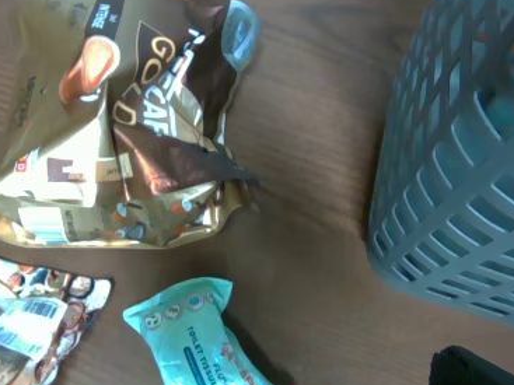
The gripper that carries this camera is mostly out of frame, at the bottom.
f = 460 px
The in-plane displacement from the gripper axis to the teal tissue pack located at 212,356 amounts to 0.3 cm to the right and 14.0 cm down.
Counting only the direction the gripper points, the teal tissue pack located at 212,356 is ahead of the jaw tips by 14.9 cm.
